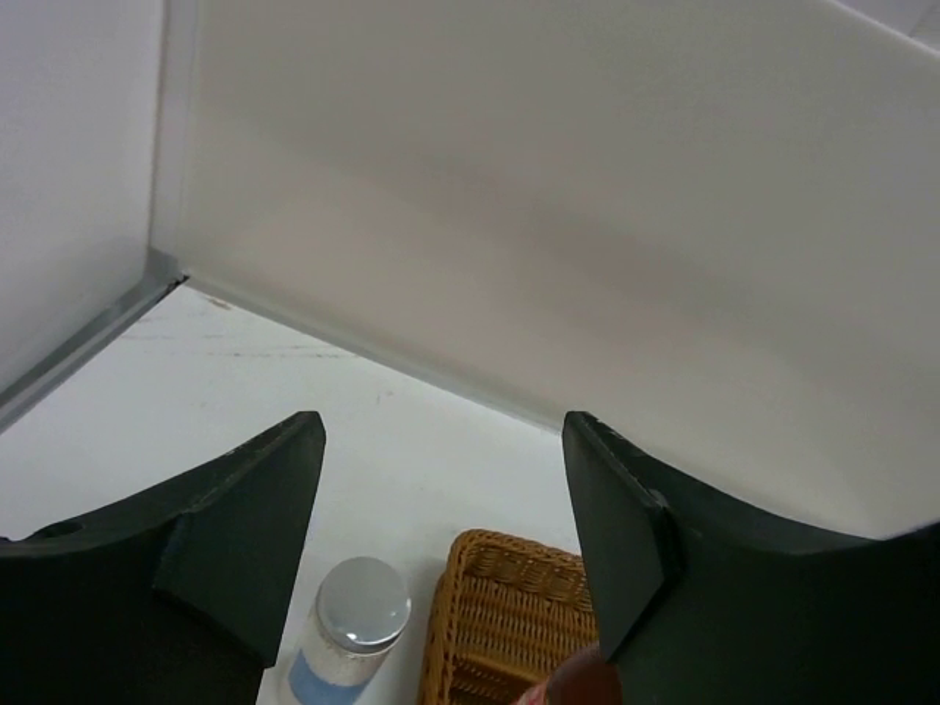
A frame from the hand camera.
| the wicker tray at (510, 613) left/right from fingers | right by 2 in |
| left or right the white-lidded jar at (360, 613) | left |
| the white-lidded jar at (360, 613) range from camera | 14 in |
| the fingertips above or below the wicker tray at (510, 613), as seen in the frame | above |
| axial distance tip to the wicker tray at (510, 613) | 3 in |
